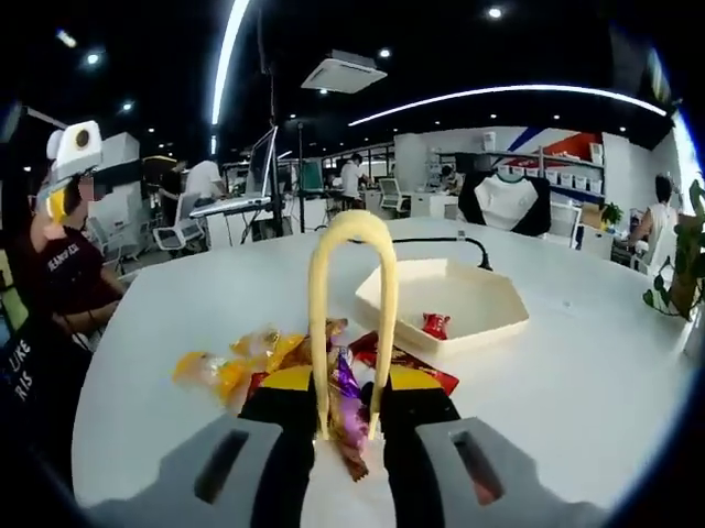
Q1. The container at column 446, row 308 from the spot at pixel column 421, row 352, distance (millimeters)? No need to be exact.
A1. 95 millimeters

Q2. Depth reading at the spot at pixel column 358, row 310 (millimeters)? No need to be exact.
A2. 275 millimeters

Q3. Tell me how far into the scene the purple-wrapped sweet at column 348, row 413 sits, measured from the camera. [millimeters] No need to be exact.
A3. 107 millimeters

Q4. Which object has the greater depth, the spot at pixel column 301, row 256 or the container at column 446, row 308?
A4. The spot at pixel column 301, row 256

